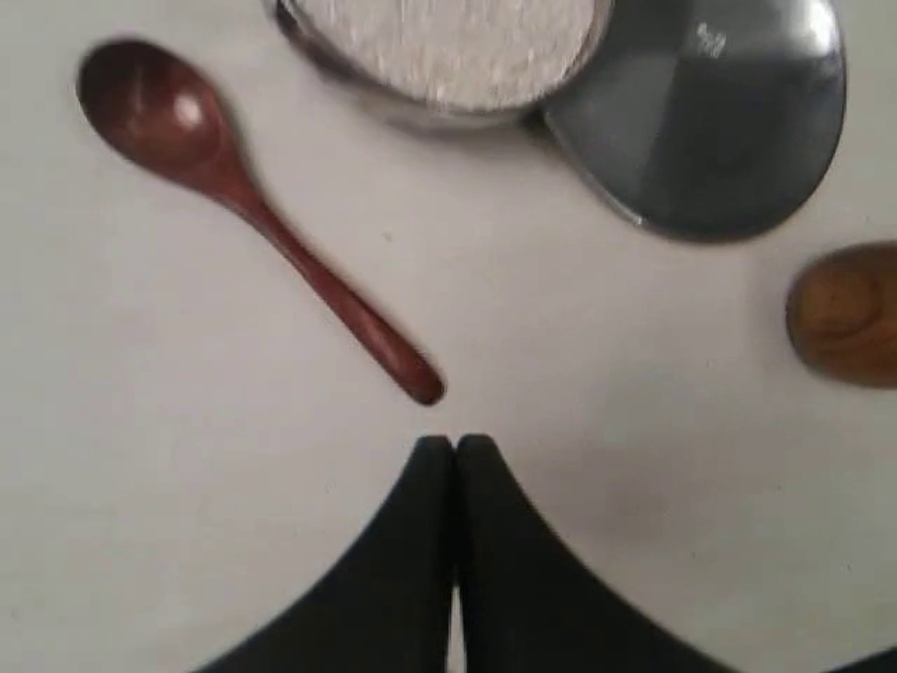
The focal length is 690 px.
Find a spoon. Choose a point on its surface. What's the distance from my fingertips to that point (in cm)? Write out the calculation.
Where the fingertips would meet: pixel (455, 489), depth ≈ 12.0 cm
Spoon: pixel (843, 302), depth ≈ 33.1 cm
Forward = object depth - fingertip depth = 33.1 - 12.0 = 21.1 cm
Right of the fingertips ≈ 18.7 cm
Down from the fingertips ≈ -3.3 cm
Total distance = sqrt(forward^2 + right^2 + down^2) = sqrt(21.1^2 + 18.7^2 + (-3.3)^2) = 28.4 cm
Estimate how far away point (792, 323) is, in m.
0.36
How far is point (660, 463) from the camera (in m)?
0.33
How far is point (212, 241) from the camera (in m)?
0.25
